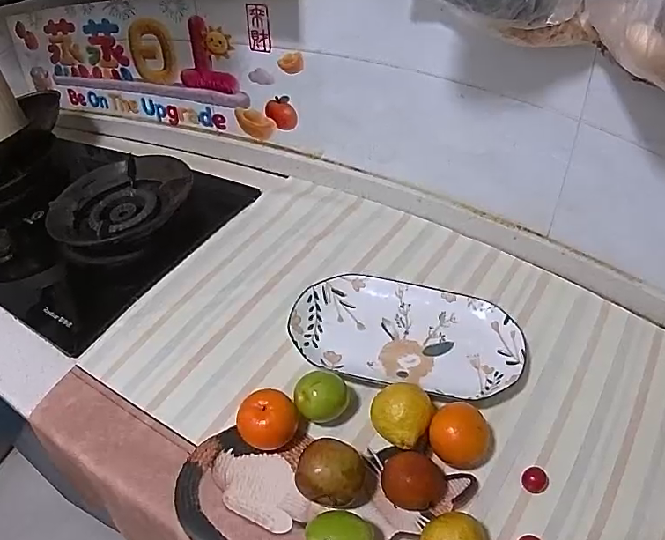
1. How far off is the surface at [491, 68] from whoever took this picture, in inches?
24.4 in
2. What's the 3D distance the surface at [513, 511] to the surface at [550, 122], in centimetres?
45.5 cm
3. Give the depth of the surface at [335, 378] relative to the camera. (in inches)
21.7 in
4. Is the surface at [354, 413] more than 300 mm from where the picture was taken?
yep
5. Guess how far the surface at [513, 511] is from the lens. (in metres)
0.471 m
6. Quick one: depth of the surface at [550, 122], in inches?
24.3 in
